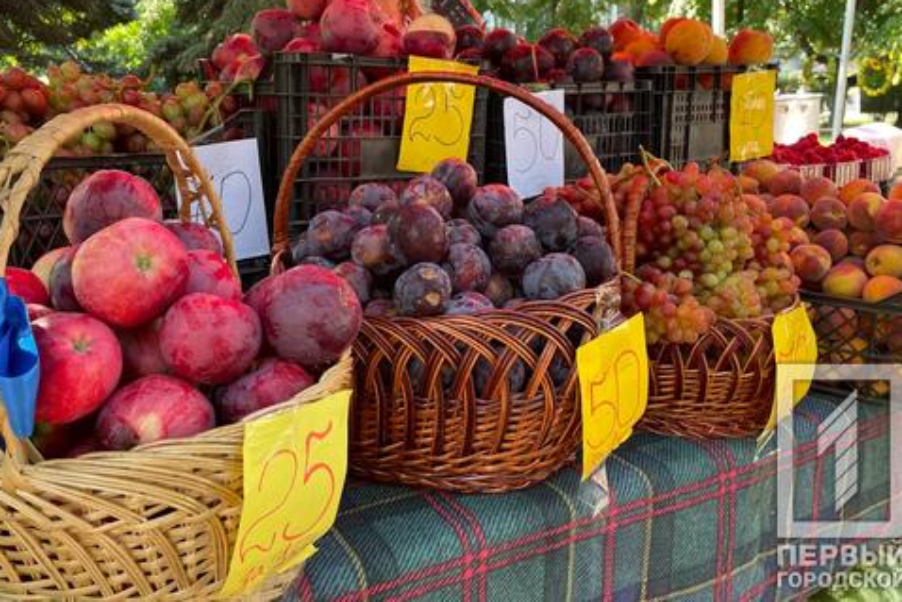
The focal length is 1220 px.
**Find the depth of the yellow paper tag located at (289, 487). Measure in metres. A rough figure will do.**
0.89

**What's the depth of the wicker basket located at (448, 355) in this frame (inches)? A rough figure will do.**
42

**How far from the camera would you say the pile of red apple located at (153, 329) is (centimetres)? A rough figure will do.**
96

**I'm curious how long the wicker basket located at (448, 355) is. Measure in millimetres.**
377

